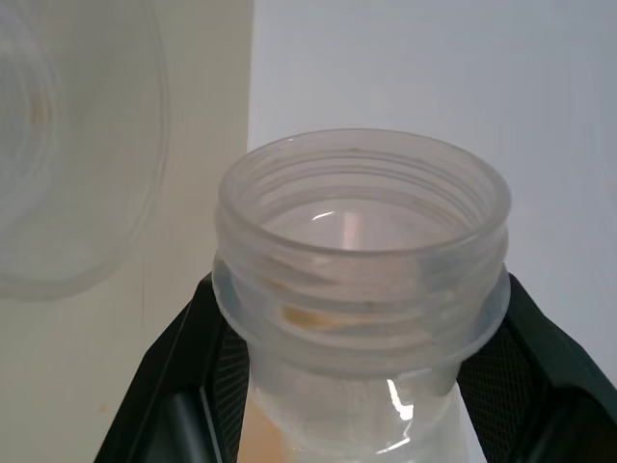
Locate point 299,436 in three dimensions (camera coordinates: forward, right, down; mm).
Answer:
(92, -1, 50)

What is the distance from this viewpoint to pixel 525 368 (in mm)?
63

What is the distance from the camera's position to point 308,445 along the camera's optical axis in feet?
0.304

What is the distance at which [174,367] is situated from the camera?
0.200 ft

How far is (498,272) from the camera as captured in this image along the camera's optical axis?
75 millimetres

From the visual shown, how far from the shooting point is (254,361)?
73 millimetres

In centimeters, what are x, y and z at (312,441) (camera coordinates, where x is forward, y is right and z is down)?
(9.1, 0.3, 5.0)

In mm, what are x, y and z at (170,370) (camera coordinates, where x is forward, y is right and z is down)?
(61, -21, 22)

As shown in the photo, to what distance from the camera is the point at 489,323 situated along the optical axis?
0.069 metres

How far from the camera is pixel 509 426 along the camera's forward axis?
0.216ft

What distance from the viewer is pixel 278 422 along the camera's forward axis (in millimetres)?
92

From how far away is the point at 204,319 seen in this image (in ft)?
0.219
